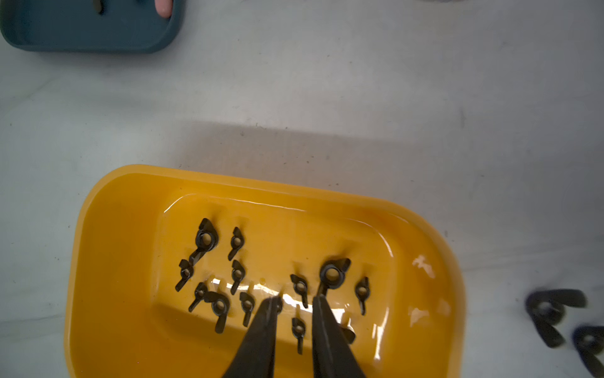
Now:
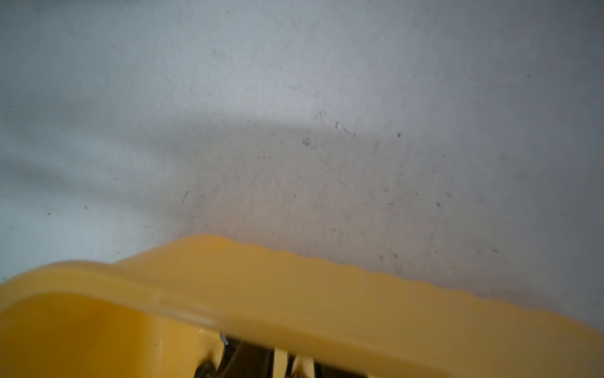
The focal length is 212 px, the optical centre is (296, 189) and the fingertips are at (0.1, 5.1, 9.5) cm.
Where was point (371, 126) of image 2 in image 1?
[273, 124]
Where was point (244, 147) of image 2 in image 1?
[211, 138]
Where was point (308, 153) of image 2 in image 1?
[243, 140]
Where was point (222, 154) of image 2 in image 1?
[199, 142]
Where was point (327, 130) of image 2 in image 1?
[252, 127]
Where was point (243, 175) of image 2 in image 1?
[210, 153]
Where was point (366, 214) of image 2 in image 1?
[273, 169]
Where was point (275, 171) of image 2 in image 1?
[226, 150]
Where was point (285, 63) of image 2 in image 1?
[232, 96]
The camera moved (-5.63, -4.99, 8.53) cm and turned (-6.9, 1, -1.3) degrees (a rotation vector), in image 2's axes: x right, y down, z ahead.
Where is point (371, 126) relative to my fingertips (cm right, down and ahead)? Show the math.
Same point in image 1: (273, 124)
Lens distortion: small
With the camera's turn undone = (273, 124) rotated by (6.9, -1, 1.3) degrees = (270, 94)
Parallax in x = 270 − 371 = -101 px
Pixels from centre = 270 − 296 = -26 px
Depth = (focal length × move right − pixels from centre × move ahead) / parallax = (212 × (-5.63) − (-26) × 8.53) / (-101) = (-1193.56 − (-221.78)) / (-101) = -971.78 / (-101) = 9.6 cm
Right of the camera ≈ 3.4 cm
Down from the camera ≈ -2.6 cm
Offset = (right, down, depth) − fingertips = (3.4, -2.6, 9.6) − (0.1, 5.1, 9.5) = (3.3, -7.7, 0.1) cm
Would closing now pinch that exact spot? no
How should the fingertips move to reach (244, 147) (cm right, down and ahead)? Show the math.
Same point in image 1: (211, 138)
Lens distortion: small, but non-square pixels can throw off triangulation
Depth ≈ 10.5 cm
Right of the camera ≈ -2.6 cm
Down from the camera ≈ -1.9 cm
Offset = (right, down, depth) − fingertips = (-2.6, -1.9, 10.5) − (0.1, 5.1, 9.5) = (-2.7, -7.0, 1.0) cm
Would closing now pinch that exact spot? no
